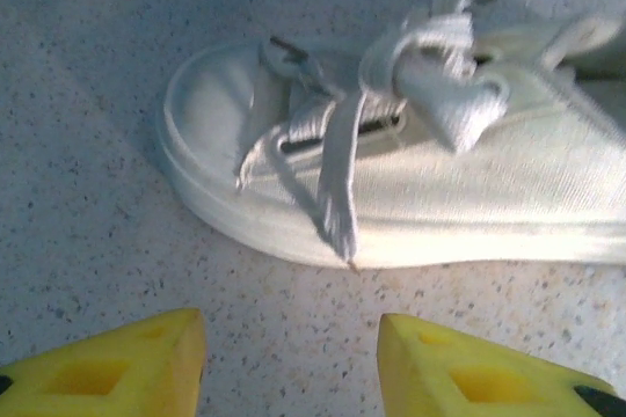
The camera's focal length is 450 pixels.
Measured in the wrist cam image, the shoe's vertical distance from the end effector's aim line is 0.018 meters up.
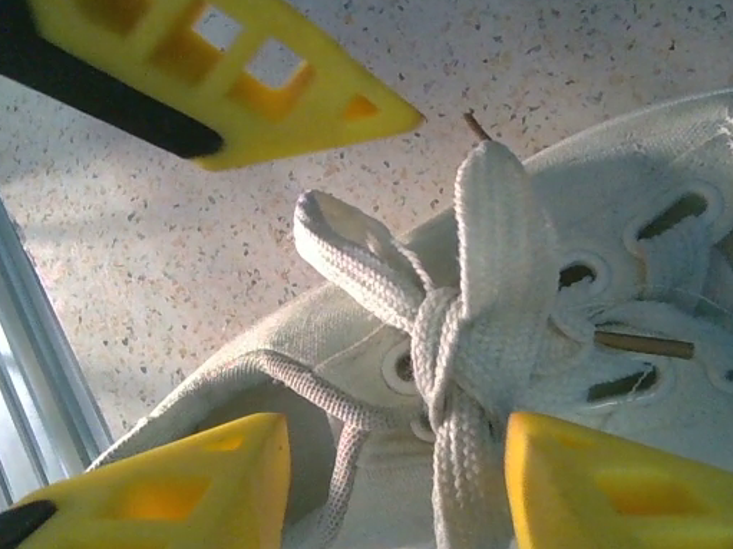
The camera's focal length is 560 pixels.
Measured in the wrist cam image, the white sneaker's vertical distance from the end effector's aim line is 0.019 meters up.
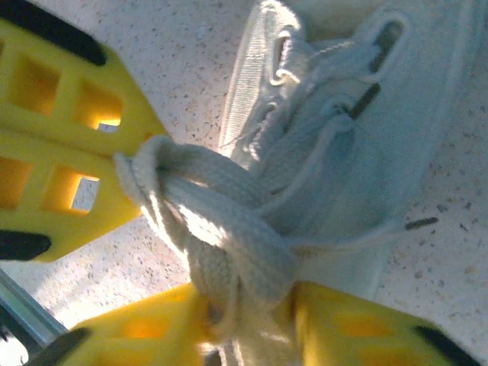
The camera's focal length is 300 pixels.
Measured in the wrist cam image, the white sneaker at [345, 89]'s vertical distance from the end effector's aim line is 0.058 meters up.
